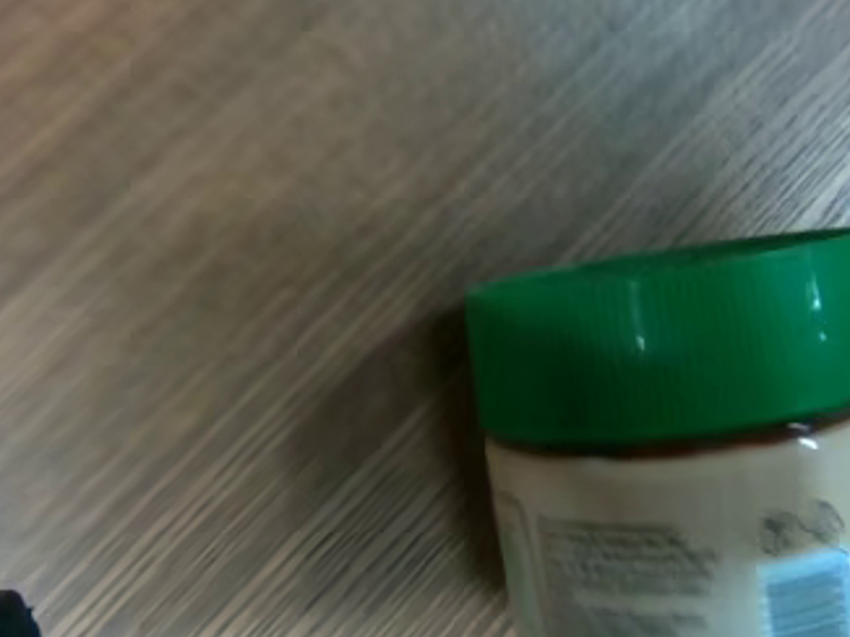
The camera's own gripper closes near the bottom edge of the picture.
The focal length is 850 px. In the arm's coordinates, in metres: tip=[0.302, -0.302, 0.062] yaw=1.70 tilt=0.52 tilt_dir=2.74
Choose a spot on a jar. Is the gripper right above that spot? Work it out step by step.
Jar: at (692, 416)
Spot straight below the gripper: (356, 502)
Error right in the image ~ 0.038 m
Error up in the image ~ 0.022 m
Image right, in the arm's axes = (cos(yaw), sin(yaw)) = (cos(1.70), sin(1.70)) = (-0.129, 0.992)
Image up, in the arm's axes = (-sin(yaw), cos(yaw)) = (-0.992, -0.129)
Move = error right * image right + error up * image up = 0.038 * (-0.129, 0.992) + 0.022 * (-0.992, -0.129) = (-0.027, 0.035) m
Target = tip + move = (0.302, -0.302) + (-0.027, 0.035) = (0.275, -0.267) m
Distance to move = sqrt((-0.027)**2 + 0.035**2) = 0.044 m
Lined up (within 0.02 m)? 0.044 >= 0.02, so no
